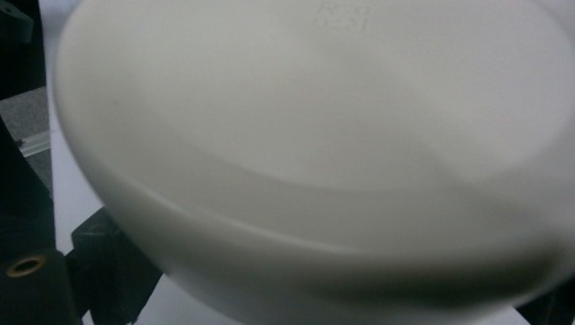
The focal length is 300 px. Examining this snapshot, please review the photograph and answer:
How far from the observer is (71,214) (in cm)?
17.0

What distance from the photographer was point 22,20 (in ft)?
0.635

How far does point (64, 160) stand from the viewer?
0.192 meters

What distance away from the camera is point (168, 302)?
14.0cm

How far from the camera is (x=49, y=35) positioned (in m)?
0.275

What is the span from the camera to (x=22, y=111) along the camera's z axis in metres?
1.188

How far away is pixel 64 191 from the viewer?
179mm

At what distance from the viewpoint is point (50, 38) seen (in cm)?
27.2
